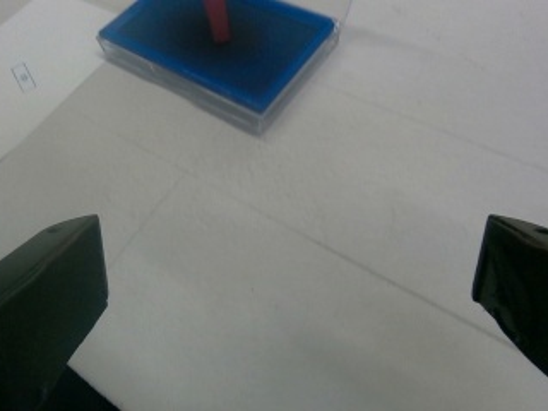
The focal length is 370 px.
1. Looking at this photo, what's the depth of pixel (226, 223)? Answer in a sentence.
Pixel (226, 223) is at a depth of 190mm.
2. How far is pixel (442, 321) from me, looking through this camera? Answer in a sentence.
Measured from the camera, pixel (442, 321) is 165mm away.
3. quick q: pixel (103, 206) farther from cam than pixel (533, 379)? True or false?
True
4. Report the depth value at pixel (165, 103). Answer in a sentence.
Measured from the camera, pixel (165, 103) is 229mm away.
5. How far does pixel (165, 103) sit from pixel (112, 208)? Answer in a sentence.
A string stretched from pixel (112, 208) to pixel (165, 103) would measure 75mm.
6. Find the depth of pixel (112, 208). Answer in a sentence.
Pixel (112, 208) lies at roughly 197mm from the camera.
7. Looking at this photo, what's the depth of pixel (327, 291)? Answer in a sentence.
Measured from the camera, pixel (327, 291) is 172mm away.
